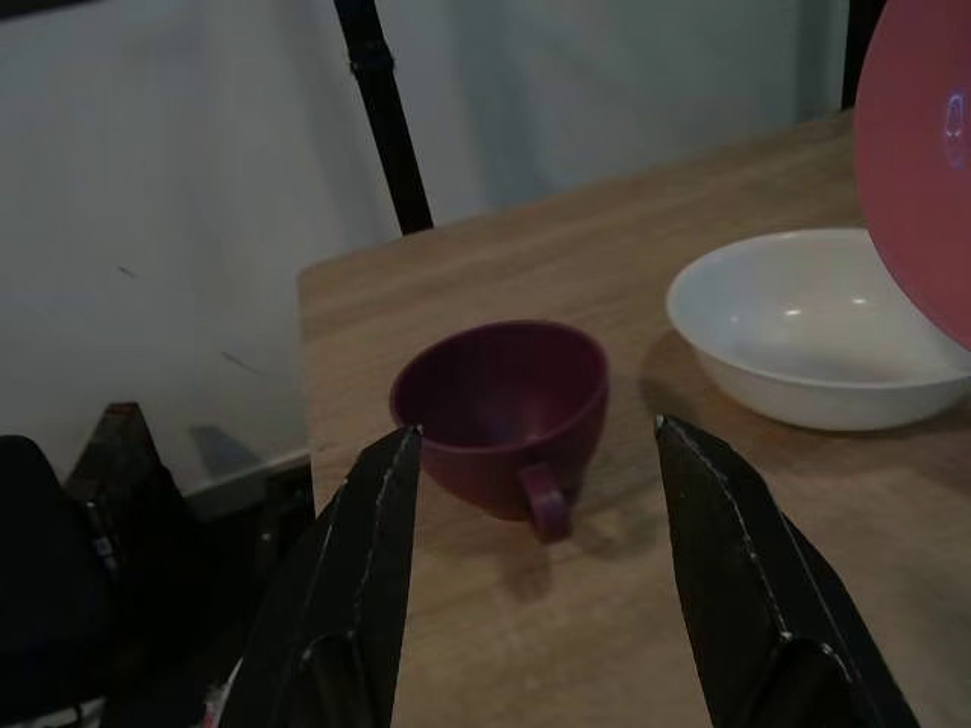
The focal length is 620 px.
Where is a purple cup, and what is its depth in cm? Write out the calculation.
Pixel: (504, 401)
Opposite edges: (395, 381), (595, 446)
Apparent size = sqrt((595 - 395)^2 + (446 - 381)^2) = 210 px
Physical size: about 9.6 cm
Distance from the camera = focal length * physical size / apparent size = 620 * 9.6 / 210 = 28.3 cm
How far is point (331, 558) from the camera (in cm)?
7.2
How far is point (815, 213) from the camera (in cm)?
48.7
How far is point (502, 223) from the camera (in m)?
0.604
